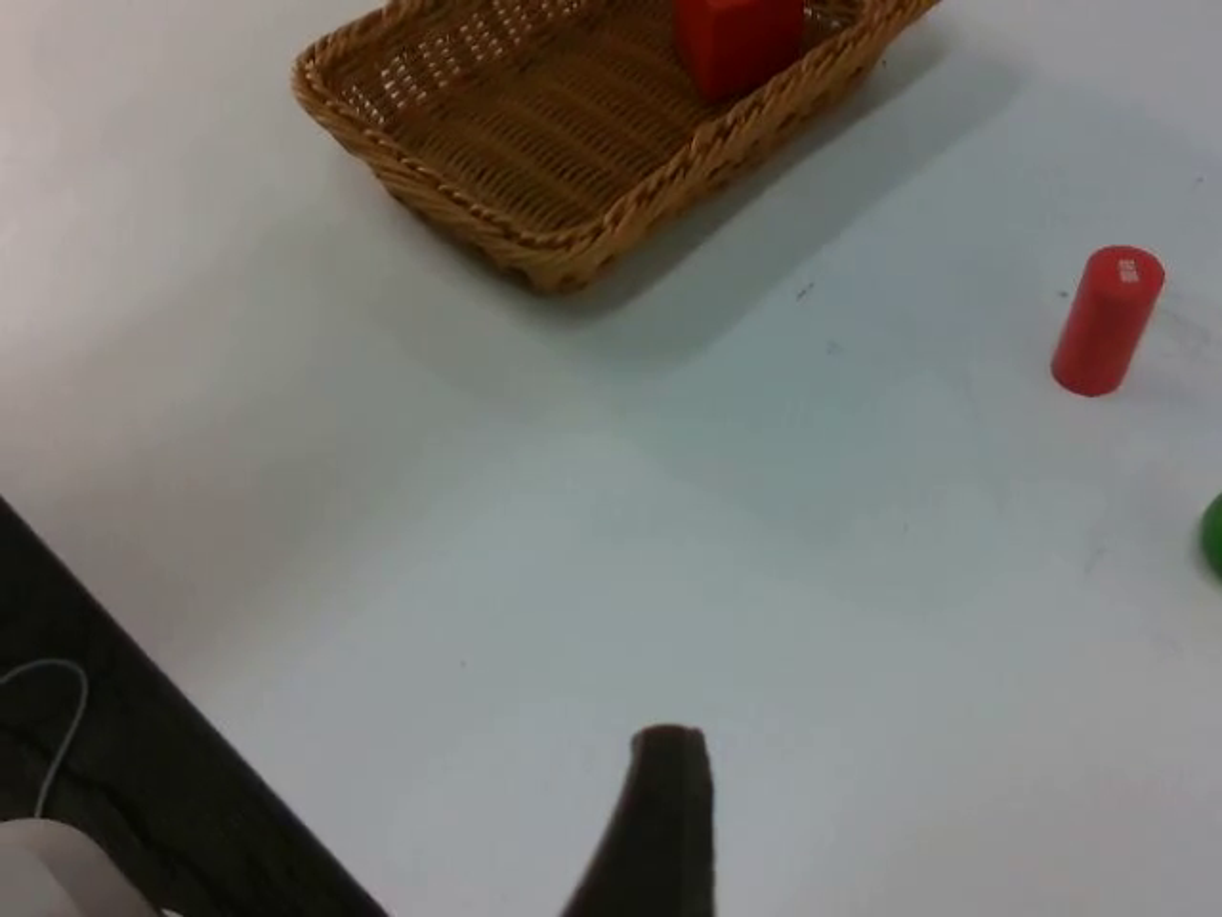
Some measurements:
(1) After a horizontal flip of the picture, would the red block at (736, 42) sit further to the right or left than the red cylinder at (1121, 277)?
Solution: right
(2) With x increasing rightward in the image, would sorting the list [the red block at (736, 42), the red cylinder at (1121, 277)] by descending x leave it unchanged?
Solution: no
